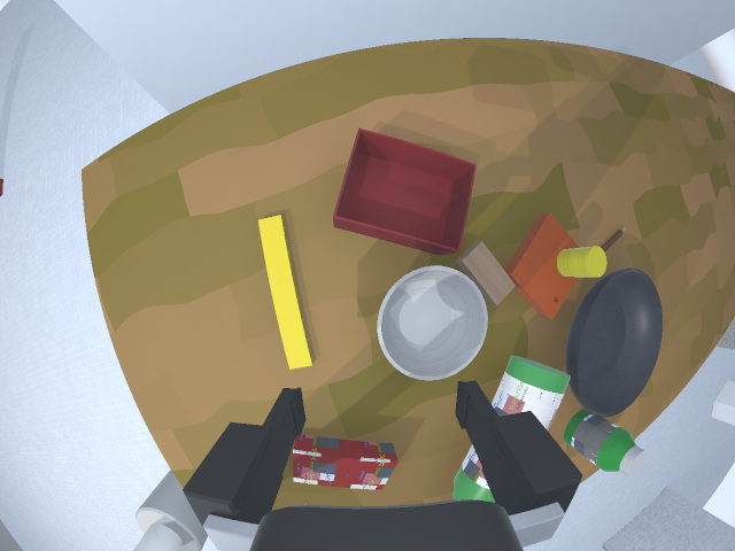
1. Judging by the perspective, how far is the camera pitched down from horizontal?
85 deg
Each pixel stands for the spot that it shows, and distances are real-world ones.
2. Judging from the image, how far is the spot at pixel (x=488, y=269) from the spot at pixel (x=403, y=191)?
9.5 cm
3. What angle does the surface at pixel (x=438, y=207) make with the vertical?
90 deg
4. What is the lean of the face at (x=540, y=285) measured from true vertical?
90 deg
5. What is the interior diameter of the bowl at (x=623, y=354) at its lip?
15.1 cm
